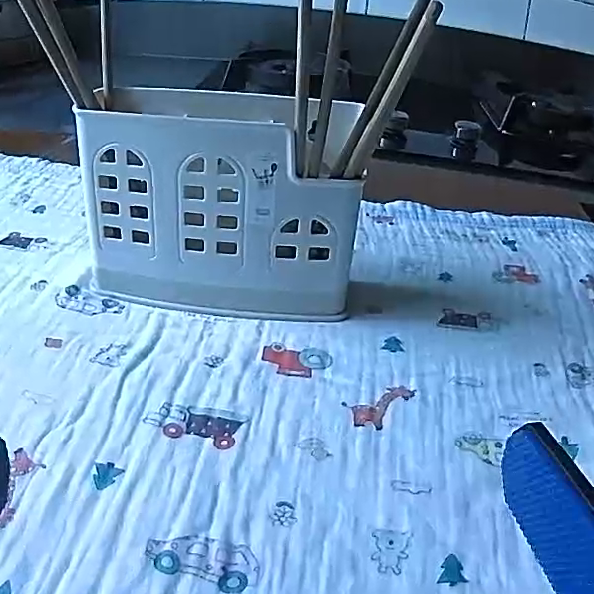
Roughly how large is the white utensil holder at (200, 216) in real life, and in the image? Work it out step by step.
Actual size ≈ 18.4 cm
Edge pixels: (86, 194), (358, 212)
Size in pixels = sqrt((358 - 86)^2 + (212 - 194)^2) = 273 px
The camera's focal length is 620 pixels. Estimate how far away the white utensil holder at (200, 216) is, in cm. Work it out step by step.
Distance = focal length * actual size / size in pixels = 620 * 18.4 / 273 = 41.8 cm
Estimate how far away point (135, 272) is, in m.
0.44
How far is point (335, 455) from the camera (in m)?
0.32
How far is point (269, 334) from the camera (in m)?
0.42
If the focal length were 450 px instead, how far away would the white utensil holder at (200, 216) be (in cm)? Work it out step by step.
Distance = focal length * actual size / size in pixels = 450 * 18.4 / 273 = 30.3 cm
